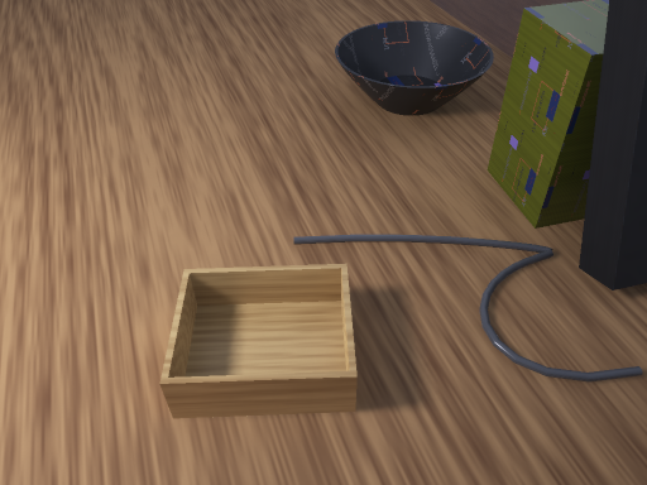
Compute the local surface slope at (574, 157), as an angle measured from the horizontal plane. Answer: 90°
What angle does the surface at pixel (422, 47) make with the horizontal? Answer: 51°
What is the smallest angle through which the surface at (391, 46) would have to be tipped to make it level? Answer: 51°
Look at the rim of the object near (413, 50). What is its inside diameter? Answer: 0.144 m
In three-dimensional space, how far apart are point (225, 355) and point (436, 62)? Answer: 0.395 m
